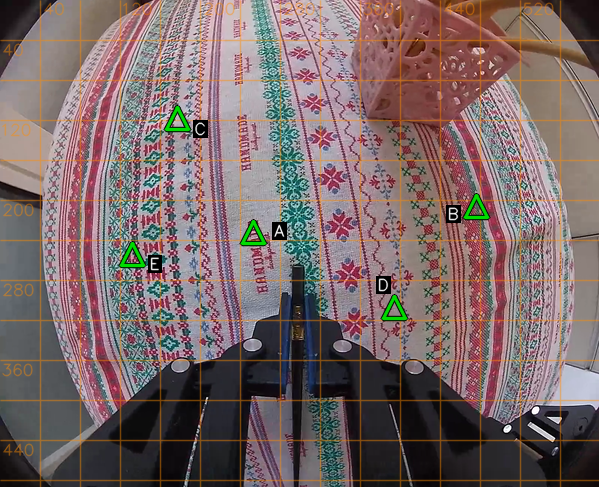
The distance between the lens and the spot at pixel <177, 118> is 5.1 in.
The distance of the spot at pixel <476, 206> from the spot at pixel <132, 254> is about 9.5 in.
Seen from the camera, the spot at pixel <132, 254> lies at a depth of 4.8 in.
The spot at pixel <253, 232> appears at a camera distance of 5.0 in.
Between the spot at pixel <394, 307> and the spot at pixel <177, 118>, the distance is 7.5 in.
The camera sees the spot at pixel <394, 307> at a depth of 4.9 in.
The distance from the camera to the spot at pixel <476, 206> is 5.2 in.
